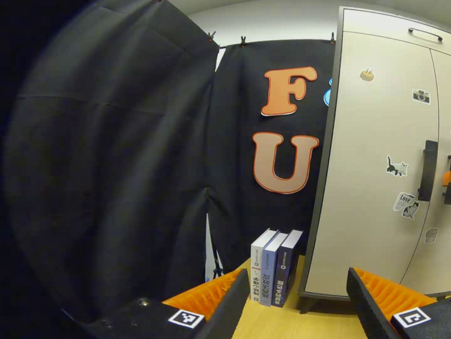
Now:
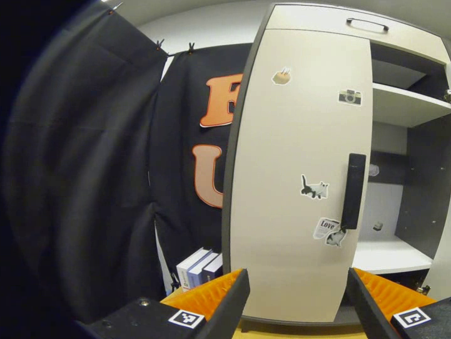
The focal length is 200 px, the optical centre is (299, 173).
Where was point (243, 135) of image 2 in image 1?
[337, 123]
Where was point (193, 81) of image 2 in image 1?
[249, 72]
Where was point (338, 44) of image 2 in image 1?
[406, 50]
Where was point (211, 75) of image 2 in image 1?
[268, 68]
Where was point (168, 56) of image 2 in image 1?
[220, 47]
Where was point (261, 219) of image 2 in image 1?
[351, 194]
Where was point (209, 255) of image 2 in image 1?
[279, 235]
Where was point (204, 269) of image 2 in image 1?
[282, 245]
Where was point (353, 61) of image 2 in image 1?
[420, 66]
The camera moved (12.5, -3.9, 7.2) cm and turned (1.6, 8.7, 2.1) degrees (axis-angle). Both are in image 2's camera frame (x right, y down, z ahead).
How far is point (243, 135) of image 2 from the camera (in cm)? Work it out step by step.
In image 1: (337, 123)
Lens distortion: too large to triangulate
Estimated depth: about 36.5 cm
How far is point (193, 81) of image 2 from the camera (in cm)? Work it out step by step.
In image 1: (249, 72)
Lens distortion: too large to triangulate
Estimated depth: about 87.1 cm
